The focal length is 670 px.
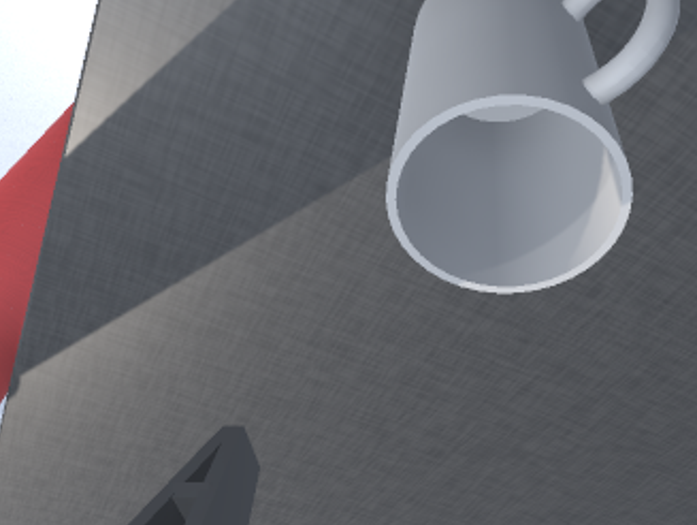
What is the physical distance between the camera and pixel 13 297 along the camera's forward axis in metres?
0.507

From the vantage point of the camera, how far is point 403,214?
215 millimetres

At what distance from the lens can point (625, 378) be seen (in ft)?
1.352

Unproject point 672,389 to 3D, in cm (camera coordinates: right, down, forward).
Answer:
(21.3, 8.4, 41.3)

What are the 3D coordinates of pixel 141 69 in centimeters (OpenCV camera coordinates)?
(-8.8, -8.6, 31.7)

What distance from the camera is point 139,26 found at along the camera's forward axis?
304 mm

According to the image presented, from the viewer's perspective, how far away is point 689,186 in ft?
1.016

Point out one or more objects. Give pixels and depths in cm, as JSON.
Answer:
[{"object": "mug", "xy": [519, 161], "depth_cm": 27.3}]

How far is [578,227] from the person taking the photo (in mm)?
221

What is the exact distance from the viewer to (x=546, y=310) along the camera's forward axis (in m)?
0.381

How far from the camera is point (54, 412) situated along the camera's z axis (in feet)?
1.675
